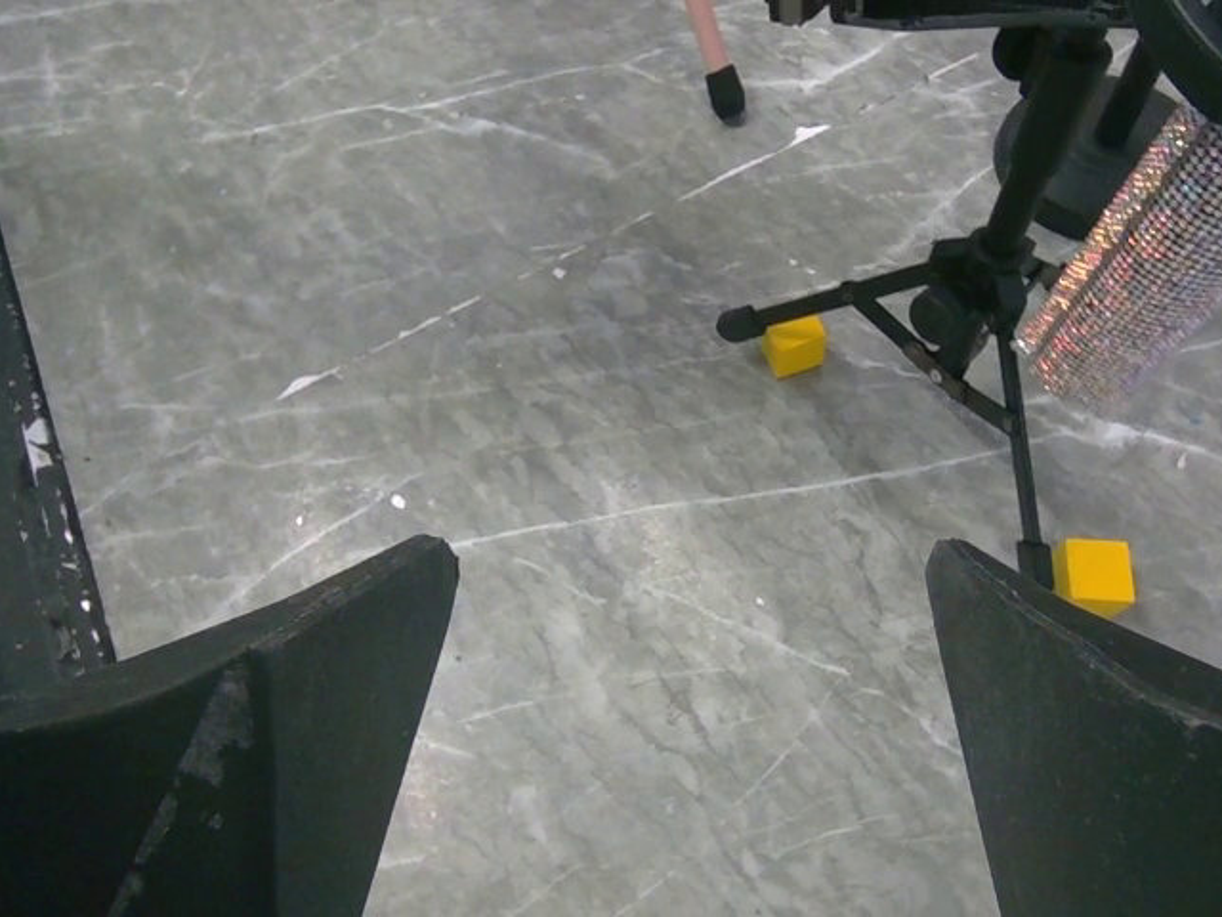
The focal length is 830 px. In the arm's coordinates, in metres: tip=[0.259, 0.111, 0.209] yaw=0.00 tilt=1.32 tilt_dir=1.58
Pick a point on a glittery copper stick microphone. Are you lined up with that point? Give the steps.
Glittery copper stick microphone: at (1209, 209)
Spot straight below the gripper: (723, 723)
Offset right in the picture ≈ 0.114 m
Offset up in the picture ≈ 0.080 m
Picture right, in the arm's axes = (cos(yaw), sin(yaw)) = (cos(0.00), sin(0.00)) = (1.000, 0.000)
Picture up, in the arm's axes = (-sin(yaw), cos(yaw)) = (0.000, 1.000)
Move = offset right × picture right + offset up × picture up = 0.114 × (1.000, 0.000) + 0.080 × (0.000, 1.000) = (0.114, 0.080) m
Goal = tip + move = (0.259, 0.111) + (0.114, 0.080) = (0.373, 0.191) m
Length of the move = √(0.114² + 0.080²) = 0.139 m
Lined up (within 0.02 m)? 0.139 ≥ 0.02, so no
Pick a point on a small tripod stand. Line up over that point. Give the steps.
Small tripod stand: at (978, 276)
Spot straight below the gripper: (723, 723)
Offset right in the picture ≈ 0.097 m
Offset up in the picture ≈ 0.144 m
Picture right, in the arm's axes = (cos(yaw), sin(yaw)) = (cos(0.00), sin(0.00)) = (1.000, 0.000)
Picture up, in the arm's axes = (-sin(yaw), cos(yaw)) = (0.000, 1.000)
Move = offset right × picture right + offset up × picture up = 0.097 × (1.000, 0.000) + 0.144 × (0.000, 1.000) = (0.097, 0.144) m
Goal = tip + move = (0.259, 0.111) + (0.097, 0.144) = (0.356, 0.255) m
Length of the move = √(0.097² + 0.144²) = 0.174 m
Lined up to begin with (within 0.02 m)? 0.174 ≥ 0.02, so no
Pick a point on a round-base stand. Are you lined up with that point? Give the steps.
Round-base stand: at (1096, 167)
Spot straight below the gripper: (723, 723)
Offset right in the picture ≈ 0.195 m
Offset up in the picture ≈ 0.273 m
Picture right, in the arm's axes = (cos(yaw), sin(yaw)) = (cos(0.00), sin(0.00)) = (1.000, 0.000)
Picture up, in the arm's axes = (-sin(yaw), cos(yaw)) = (0.000, 1.000)
Move = offset right × picture right + offset up × picture up = 0.195 × (1.000, 0.000) + 0.273 × (0.000, 1.000) = (0.195, 0.273) m
Goal = tip + move = (0.259, 0.111) + (0.195, 0.273) = (0.454, 0.384) m
Length of the move = √(0.195² + 0.273²) = 0.335 m
Lined up (within 0.02 m)? 0.335 ≥ 0.02, so no
